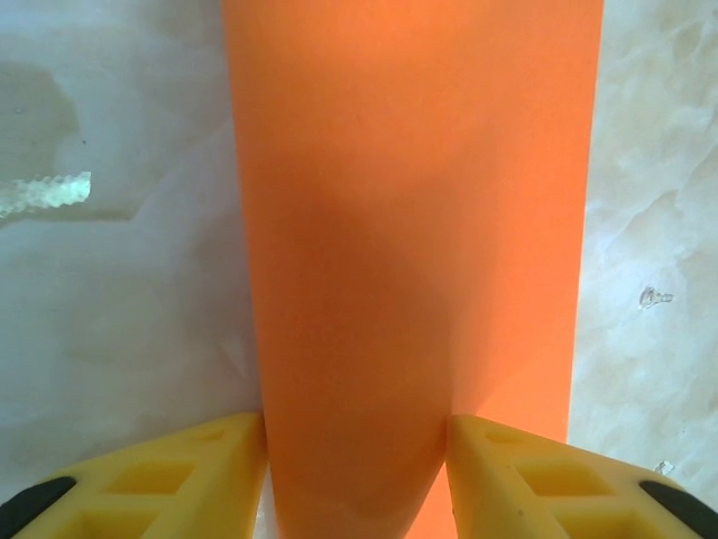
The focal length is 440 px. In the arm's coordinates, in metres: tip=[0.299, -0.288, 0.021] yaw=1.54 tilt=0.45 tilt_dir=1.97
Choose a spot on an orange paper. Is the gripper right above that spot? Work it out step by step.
Orange paper: pixel (415, 131)
Going straight down, the gripper lands at: (355, 434)
Error right in the image ≈ 0.009 m
Error up in the image ≈ 0.060 m
Image right, in the arm's axes = (cos(yaw), sin(yaw)) = (cos(1.54), sin(1.54)) = (0.031, 1.000)
Image up, in the arm's axes = (-sin(yaw), cos(yaw)) = (-1.000, 0.031)
Move = error right × image right + error up × image up = 0.009 × (0.031, 1.000) + 0.060 × (-1.000, 0.031) = (-0.060, 0.011) m
Target = tip + move = (0.299, -0.288) + (-0.060, 0.011) = (0.239, -0.277) m
Distance to move = √((-0.060)² + 0.011²) = 0.061 m
Lined up (within 0.02 m)? 0.061 ≥ 0.02, so no
